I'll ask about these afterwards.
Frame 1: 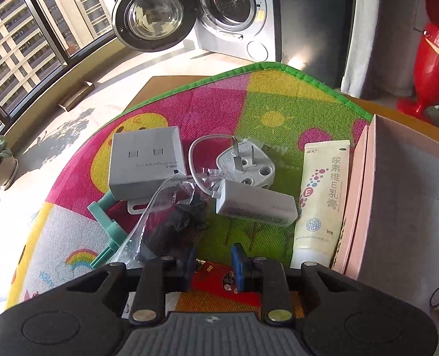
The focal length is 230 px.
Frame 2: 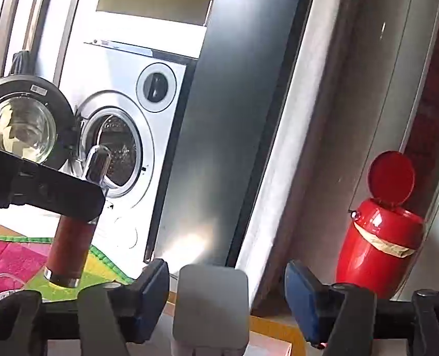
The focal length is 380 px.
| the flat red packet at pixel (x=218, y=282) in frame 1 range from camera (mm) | 161 |
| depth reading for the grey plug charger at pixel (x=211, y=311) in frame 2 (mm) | 119 |
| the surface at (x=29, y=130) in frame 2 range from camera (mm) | 1628 |
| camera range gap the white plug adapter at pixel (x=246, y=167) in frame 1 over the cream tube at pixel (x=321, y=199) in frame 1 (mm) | 27 |
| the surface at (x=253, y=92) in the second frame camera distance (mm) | 1220 |
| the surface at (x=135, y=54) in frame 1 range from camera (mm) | 1648 |
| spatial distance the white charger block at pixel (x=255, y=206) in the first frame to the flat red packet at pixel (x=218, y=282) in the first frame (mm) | 64 |
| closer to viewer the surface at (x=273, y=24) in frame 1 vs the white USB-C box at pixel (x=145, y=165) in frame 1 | white USB-C box at pixel (x=145, y=165) in frame 1 |
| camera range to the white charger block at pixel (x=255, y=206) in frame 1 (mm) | 157 |
